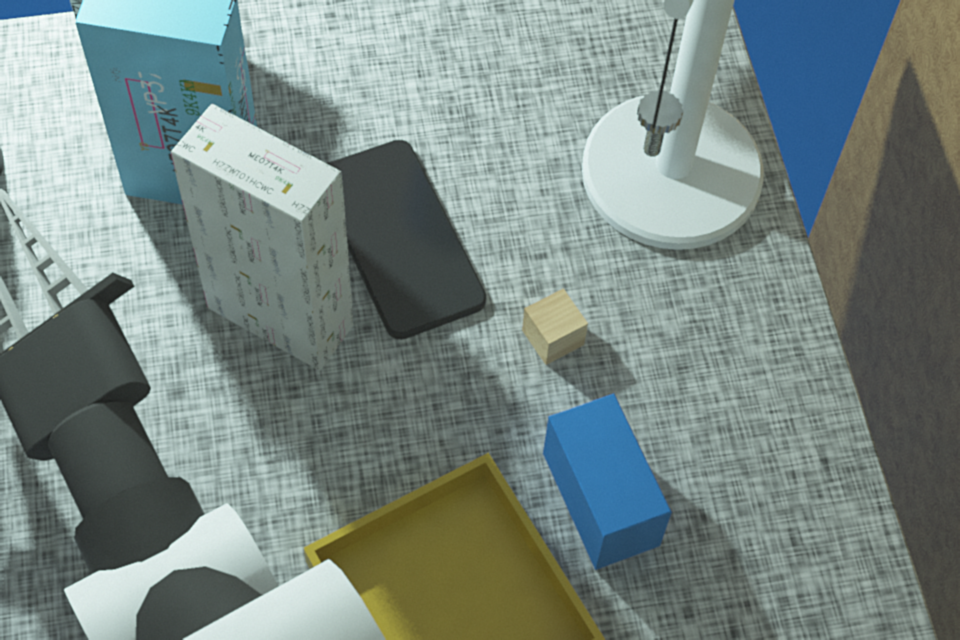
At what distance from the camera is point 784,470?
1032mm

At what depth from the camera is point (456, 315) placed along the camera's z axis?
1.071 m

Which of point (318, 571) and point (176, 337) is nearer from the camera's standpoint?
point (318, 571)

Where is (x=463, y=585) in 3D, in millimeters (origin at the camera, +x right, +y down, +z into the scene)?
(-10, 160, 986)

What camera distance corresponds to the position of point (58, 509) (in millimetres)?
1005

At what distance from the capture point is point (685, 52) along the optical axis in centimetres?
100.8

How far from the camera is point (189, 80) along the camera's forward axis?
0.986m

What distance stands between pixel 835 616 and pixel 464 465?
241 millimetres

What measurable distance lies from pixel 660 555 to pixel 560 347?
148mm

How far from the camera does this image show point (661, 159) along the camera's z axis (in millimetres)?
1110

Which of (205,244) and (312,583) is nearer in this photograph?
(312,583)

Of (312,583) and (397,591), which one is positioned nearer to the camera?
(312,583)

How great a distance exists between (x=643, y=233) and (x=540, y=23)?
19.9 cm

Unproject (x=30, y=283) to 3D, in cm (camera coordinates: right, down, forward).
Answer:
(-29.7, -2.4, 108.2)

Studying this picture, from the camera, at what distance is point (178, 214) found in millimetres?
1111

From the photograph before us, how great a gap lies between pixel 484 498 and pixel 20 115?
1.420 feet

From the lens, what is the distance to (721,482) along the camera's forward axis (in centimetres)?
102.7
